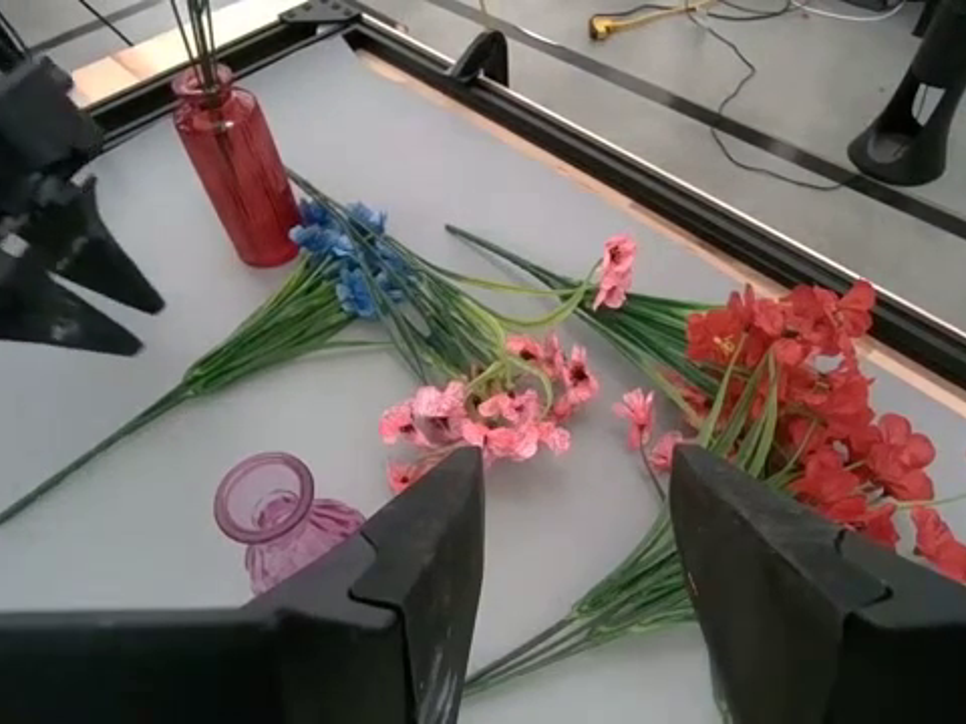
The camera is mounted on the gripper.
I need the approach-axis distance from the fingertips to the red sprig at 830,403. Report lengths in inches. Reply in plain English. The remaining forward travel before the fingers are even with the red sprig at 830,403 is 7.3 inches.
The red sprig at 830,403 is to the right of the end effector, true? yes
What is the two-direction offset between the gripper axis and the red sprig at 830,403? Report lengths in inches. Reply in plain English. The in-plane displacement from the gripper axis to the red sprig at 830,403 amounts to 5.4 inches to the right and 2.7 inches down.
